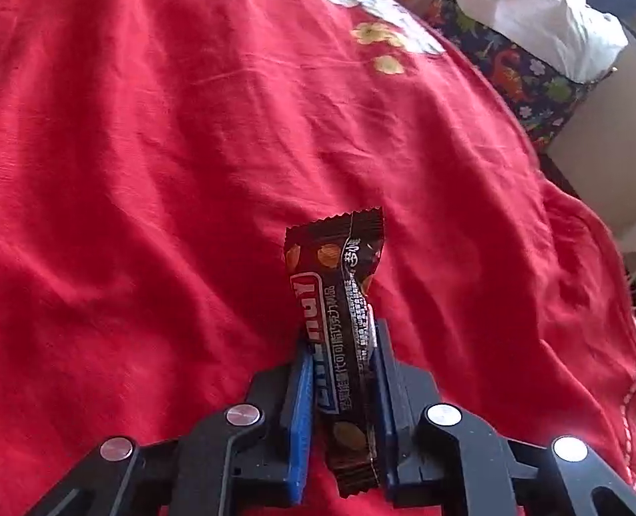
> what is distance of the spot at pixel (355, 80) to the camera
20.8 cm
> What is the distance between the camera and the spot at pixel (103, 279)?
9.8 cm
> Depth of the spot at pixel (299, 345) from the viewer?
10.9 cm
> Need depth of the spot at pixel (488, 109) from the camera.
25.3 cm
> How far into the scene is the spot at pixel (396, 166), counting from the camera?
18.2 cm
